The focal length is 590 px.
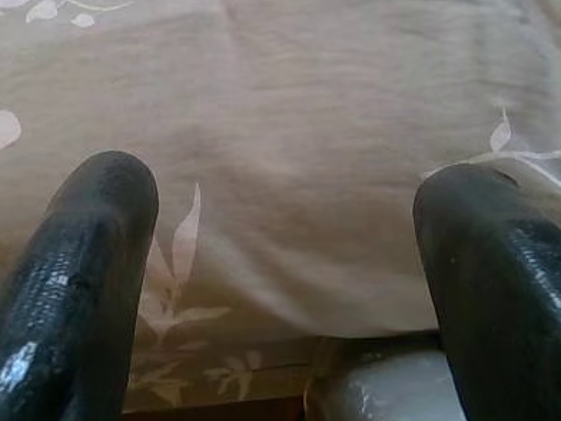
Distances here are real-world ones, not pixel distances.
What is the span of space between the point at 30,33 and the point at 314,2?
14.0cm

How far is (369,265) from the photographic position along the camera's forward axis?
25.8 cm

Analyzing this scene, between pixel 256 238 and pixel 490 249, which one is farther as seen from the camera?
pixel 256 238

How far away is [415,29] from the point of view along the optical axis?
0.900ft

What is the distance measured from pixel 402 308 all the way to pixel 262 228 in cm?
7.2

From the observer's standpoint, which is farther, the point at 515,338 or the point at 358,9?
the point at 358,9

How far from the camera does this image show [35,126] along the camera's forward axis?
0.256m

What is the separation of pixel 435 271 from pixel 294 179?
0.159 metres

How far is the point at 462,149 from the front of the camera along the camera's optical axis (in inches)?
10.16

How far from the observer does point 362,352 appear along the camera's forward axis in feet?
0.924

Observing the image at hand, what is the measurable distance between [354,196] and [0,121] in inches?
6.47

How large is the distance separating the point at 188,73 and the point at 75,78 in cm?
5.4

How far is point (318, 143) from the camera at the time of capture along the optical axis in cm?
25.7

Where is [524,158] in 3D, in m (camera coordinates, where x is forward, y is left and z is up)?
(0.259, -0.106, 0.023)

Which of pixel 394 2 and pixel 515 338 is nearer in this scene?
pixel 515 338

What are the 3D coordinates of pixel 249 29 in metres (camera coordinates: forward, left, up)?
(0.273, 0.015, 0.088)

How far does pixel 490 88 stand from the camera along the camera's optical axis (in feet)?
0.875

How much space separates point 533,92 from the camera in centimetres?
26.7

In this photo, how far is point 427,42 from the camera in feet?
0.894

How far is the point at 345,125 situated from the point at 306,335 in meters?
0.097

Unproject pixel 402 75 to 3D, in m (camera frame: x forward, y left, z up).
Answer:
(0.267, -0.056, 0.063)
